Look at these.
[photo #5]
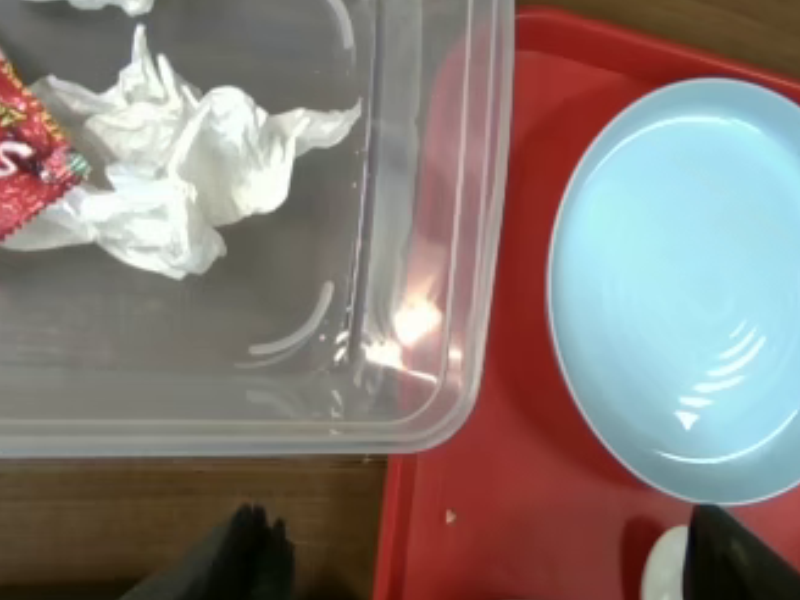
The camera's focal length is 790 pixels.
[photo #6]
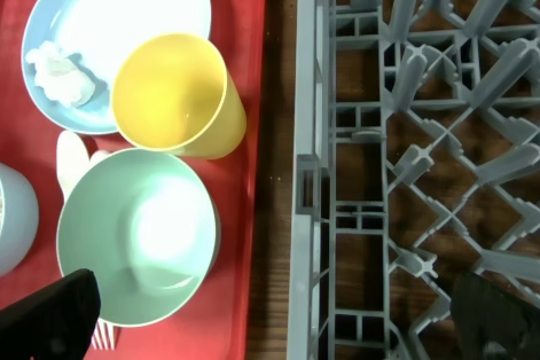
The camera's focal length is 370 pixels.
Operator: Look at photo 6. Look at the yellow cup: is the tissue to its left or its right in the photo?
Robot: Left.
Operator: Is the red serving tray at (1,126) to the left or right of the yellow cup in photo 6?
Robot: Left.
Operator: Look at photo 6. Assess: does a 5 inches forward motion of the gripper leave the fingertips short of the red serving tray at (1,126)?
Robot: Yep.
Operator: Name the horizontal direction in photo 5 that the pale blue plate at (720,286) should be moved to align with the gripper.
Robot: Left.
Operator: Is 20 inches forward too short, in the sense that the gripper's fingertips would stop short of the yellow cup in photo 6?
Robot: Nope.
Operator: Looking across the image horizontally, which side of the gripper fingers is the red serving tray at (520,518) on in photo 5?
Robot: Right.
